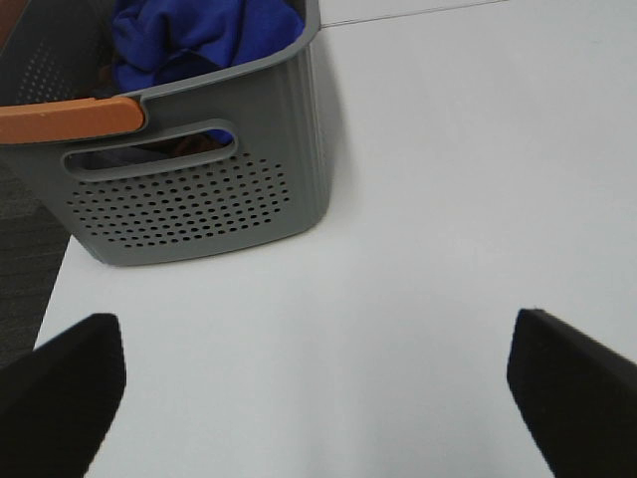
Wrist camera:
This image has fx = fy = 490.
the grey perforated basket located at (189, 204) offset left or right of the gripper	Left by 9.6 cm
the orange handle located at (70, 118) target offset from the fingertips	Left by 14.7 cm, up by 2.2 cm and forward by 20.3 cm
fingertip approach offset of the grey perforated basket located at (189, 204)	26.5 cm
